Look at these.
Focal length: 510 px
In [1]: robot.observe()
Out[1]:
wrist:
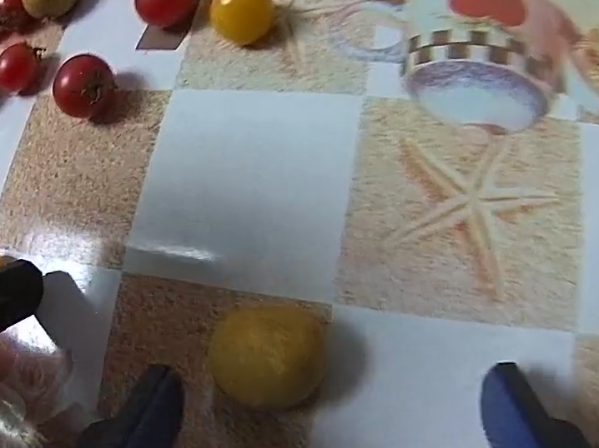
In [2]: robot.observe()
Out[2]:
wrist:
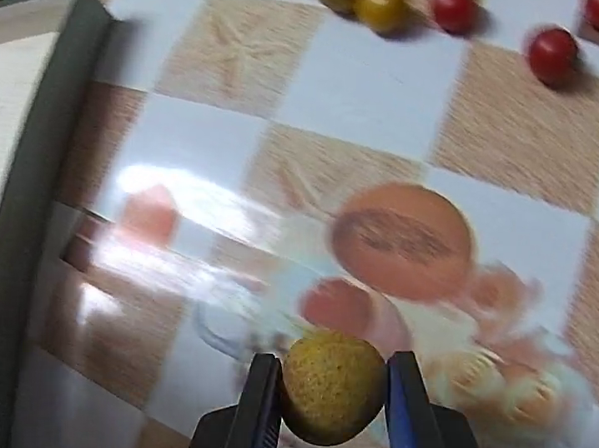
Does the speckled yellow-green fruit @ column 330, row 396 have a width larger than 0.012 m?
yes

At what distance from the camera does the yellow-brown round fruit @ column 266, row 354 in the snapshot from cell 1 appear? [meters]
0.115 m

